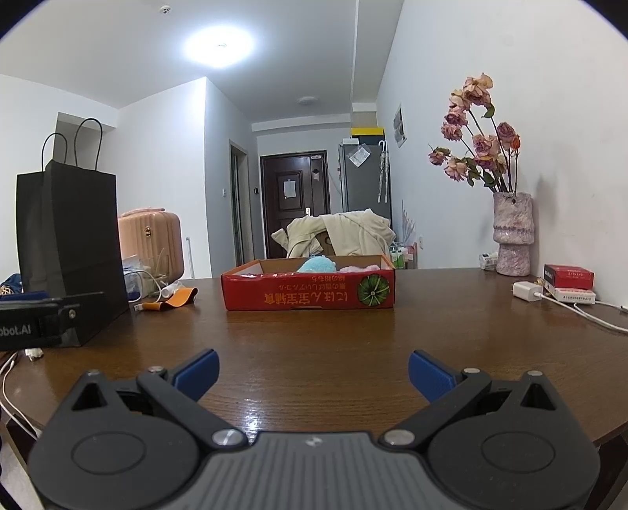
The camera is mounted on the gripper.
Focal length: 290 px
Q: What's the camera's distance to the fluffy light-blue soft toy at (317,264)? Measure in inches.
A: Roughly 24.6 in.
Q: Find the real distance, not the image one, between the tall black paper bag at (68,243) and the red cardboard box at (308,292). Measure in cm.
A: I get 45.0 cm.
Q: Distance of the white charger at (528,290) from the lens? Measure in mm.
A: Roughly 469 mm.
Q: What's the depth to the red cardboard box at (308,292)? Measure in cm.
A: It's 51.8 cm away.
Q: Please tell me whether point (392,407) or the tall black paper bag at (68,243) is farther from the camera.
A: Farther: the tall black paper bag at (68,243)
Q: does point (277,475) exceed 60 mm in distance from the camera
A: nope
